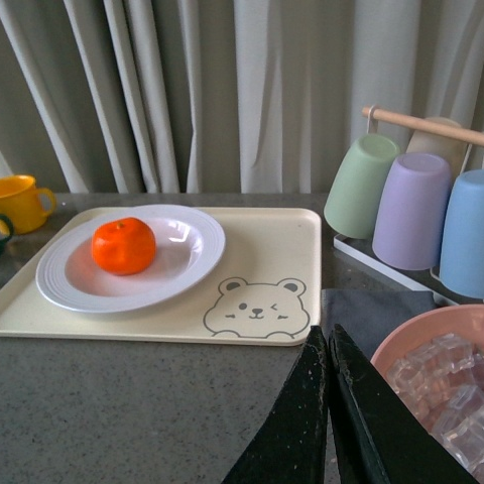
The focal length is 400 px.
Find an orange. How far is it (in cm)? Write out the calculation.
Pixel: (123, 244)
Edge pixels: (92, 246), (155, 246)
Size in the image = 155 − 92 = 63 px
True size ≈ 7.1 cm
Depth = focal length × true size ÷ size in the image = 400 × 7.1 ÷ 63 = 45.1 cm
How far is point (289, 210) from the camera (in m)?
0.622
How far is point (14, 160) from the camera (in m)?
0.681
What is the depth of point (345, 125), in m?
0.626
